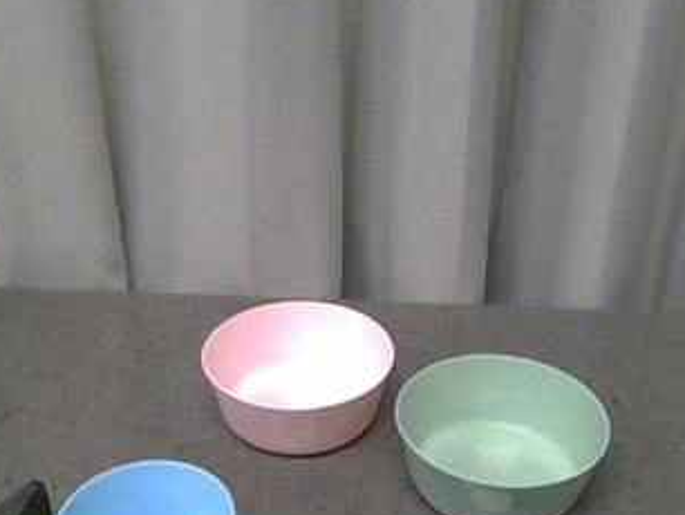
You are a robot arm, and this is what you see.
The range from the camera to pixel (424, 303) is 71.2 centimeters.
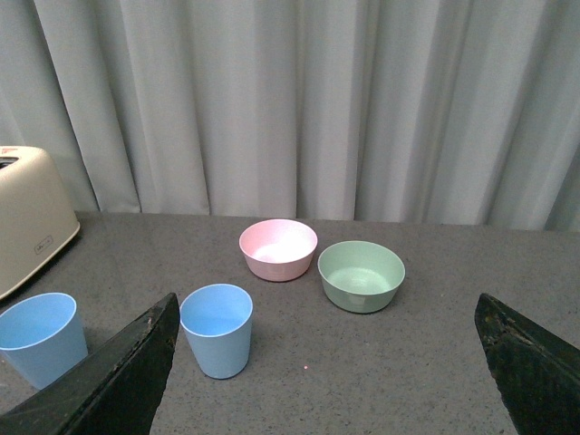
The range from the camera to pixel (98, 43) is 56.5 centimeters.
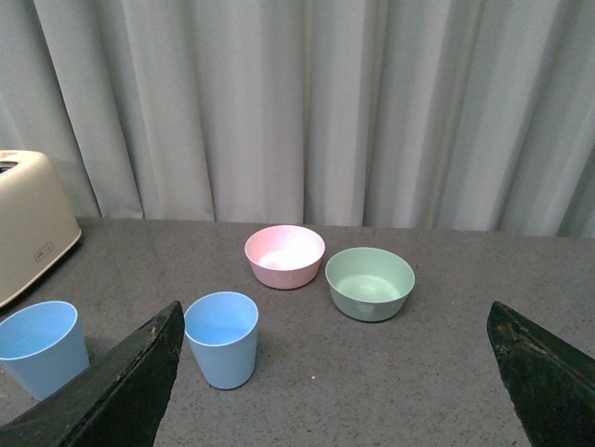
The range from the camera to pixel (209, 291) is 53.7 centimeters.
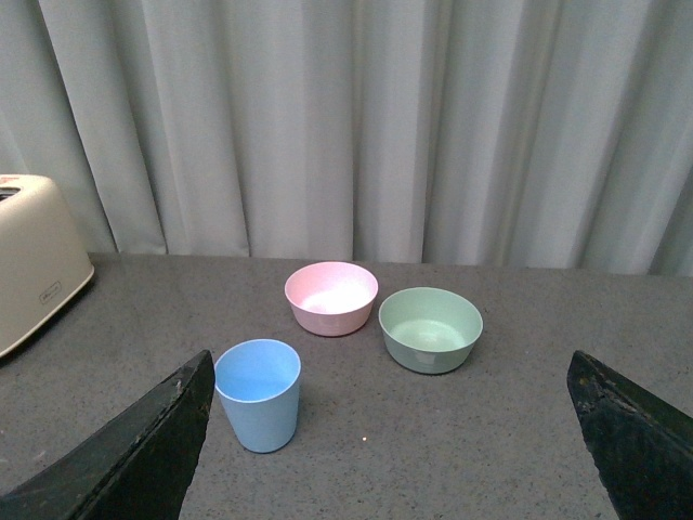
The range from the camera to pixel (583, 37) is 54.6 centimeters.
